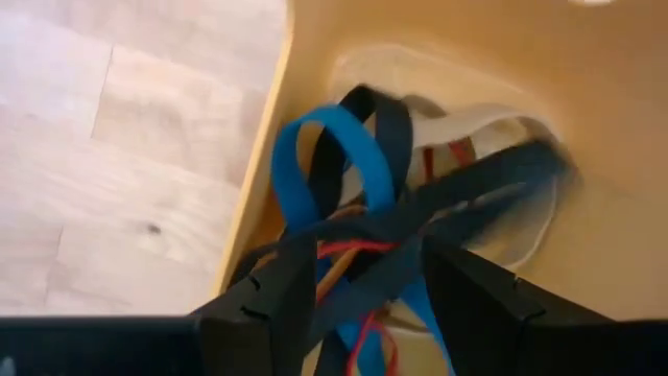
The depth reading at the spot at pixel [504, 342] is 63 mm.
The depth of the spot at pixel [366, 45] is 150 mm.
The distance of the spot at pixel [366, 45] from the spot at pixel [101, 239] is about 159 mm.
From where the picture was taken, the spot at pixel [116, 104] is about 159 mm away.
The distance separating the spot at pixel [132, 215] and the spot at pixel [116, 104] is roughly 54 mm.
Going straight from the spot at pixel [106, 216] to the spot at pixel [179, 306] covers 57 mm.
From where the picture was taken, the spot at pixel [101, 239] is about 167 mm away.
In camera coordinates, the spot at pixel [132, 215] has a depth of 166 mm.
